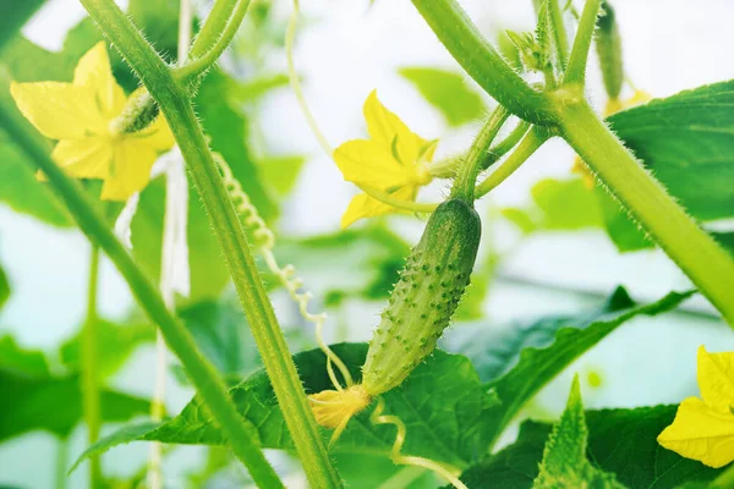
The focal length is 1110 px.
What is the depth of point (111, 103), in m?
0.355
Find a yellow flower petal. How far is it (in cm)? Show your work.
Pixel: (59, 109)
Edges: (10, 92), (107, 126)
Size in the image = sqrt((107 - 10)^2 + (126 - 92)^2) = 103 px
True size: about 3.2 cm
Distance = focal length * true size / size in the image = 1110 * 3.2 / 103 = 34.5 cm
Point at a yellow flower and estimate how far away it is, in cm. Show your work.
Pixel: (93, 126)
Edges: (38, 82), (147, 181)
Size in the image = sqrt((147 - 38)^2 + (181 - 82)^2) = 147 px
True size: about 4.7 cm
Distance = focal length * true size / size in the image = 1110 * 4.7 / 147 = 35.5 cm
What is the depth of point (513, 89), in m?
0.289
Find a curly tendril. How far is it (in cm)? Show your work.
Pixel: (277, 270)
Edges: (213, 153), (350, 385)
Size in the image = sqrt((350 - 213)^2 + (385 - 153)^2) = 269 px
True size: about 9.5 cm
Distance = focal length * true size / size in the image = 1110 * 9.5 / 269 = 39.2 cm
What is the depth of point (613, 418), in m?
0.349
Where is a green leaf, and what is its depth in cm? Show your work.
Pixel: (417, 402)
Edges: (83, 454), (491, 406)
Size in the image = sqrt((491 - 83)^2 + (454 - 406)^2) = 411 px
True size: about 13.8 cm
Distance = focal length * true size / size in the image = 1110 * 13.8 / 411 = 37.3 cm
